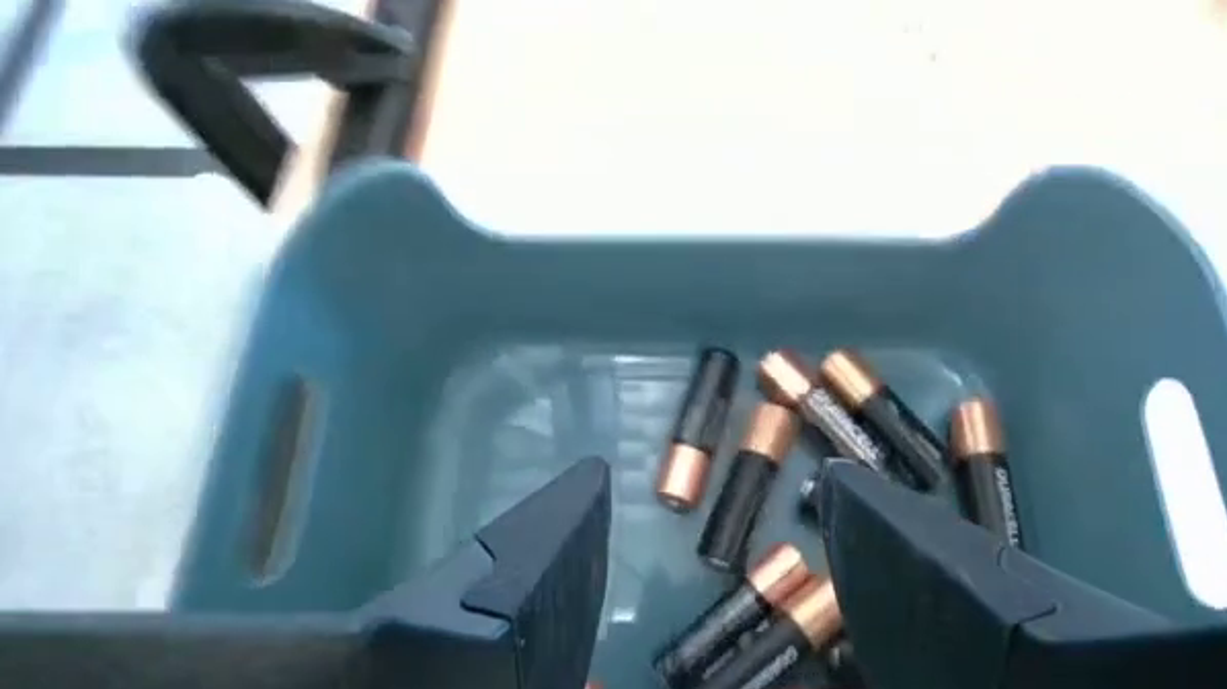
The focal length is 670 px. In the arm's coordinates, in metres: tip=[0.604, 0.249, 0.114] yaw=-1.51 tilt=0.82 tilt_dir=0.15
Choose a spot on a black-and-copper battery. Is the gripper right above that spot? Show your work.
Black-and-copper battery: at (690, 657)
Spot straight below the gripper: (731, 579)
Error right in the picture ≈ -0.011 m
Error up in the picture ≈ -0.020 m
Picture right, in the arm's axes = (cos(yaw), sin(yaw)) = (cos(-1.51), sin(-1.51)) = (0.061, -0.998)
Picture up, in the arm's axes = (-sin(yaw), cos(yaw)) = (0.998, 0.061)
Move = error right × picture right + error up × picture up = -0.011 × (0.061, -0.998) + (-0.020) × (0.998, 0.061) = (-0.021, 0.010) m
Goal = tip + move = (0.604, 0.249) + (-0.021, 0.010) = (0.583, 0.259) m
Distance to move = √((-0.021)² + 0.010²) = 0.023 m
Lined up (within 0.02 m)? 0.023 ≥ 0.02, so no
